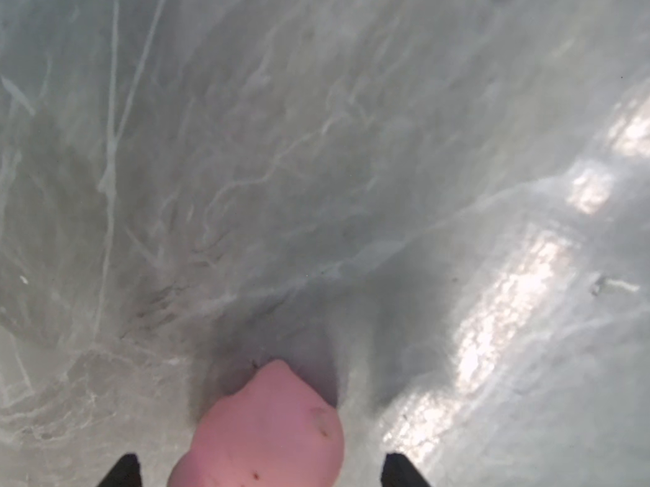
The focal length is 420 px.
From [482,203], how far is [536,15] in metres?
0.034

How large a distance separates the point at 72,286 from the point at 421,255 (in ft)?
0.311

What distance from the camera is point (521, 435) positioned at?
11.0 cm

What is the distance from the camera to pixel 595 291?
3.85 inches

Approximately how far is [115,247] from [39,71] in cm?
4.4

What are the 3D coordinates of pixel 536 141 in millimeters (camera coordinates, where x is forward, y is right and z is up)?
(90, 40, 19)

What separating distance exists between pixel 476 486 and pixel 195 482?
7.2 cm

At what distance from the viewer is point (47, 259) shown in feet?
0.357

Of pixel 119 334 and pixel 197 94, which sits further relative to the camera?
pixel 119 334

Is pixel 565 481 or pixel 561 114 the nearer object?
pixel 561 114

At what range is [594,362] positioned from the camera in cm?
10.3

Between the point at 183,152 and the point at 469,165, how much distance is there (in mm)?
64

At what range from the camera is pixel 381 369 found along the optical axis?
0.356 feet

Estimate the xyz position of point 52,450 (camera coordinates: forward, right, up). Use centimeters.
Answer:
(13.1, -9.4, -6.6)

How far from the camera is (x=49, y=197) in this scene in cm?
10.3

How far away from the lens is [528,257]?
97 mm

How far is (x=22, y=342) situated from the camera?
0.118 meters

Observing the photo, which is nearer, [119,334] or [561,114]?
[561,114]

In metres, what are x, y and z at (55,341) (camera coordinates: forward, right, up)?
(0.117, -0.083, -0.028)

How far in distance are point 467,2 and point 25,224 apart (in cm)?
11.8

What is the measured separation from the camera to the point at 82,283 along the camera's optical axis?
110 mm
